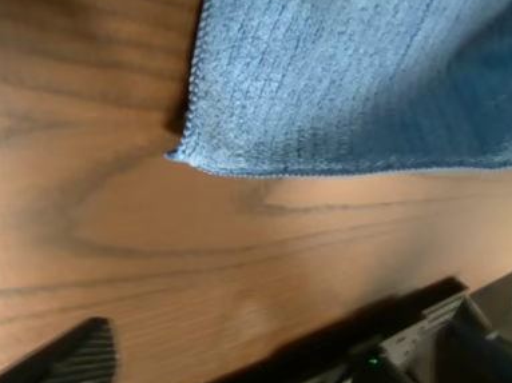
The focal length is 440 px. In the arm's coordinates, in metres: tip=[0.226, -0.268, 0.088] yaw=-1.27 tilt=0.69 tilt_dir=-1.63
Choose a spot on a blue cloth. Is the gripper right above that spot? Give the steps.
Blue cloth: pixel (396, 58)
Going straight down, the gripper lands at: (103, 143)
Gap right in the image: about 0.148 m
Gap up in the image: about -0.001 m
Image right, in the arm's axes = (cos(yaw), sin(yaw)) = (cos(-1.27), sin(-1.27)) = (0.296, -0.955)
Image up, in the arm's axes = (-sin(yaw), cos(yaw)) = (0.955, 0.296)
Move = gap right * image right + gap up * image up = 0.148 * (0.296, -0.955) + (-0.001) * (0.955, 0.296) = (0.043, -0.142) m
Target = tip + move = (0.226, -0.268) + (0.043, -0.142) = (0.269, -0.410) m
Length of the move = sqrt(0.043^2 + (-0.142)^2) = 0.148 m
Lined up (within 0.02 m)? 0.148 >= 0.02, so no
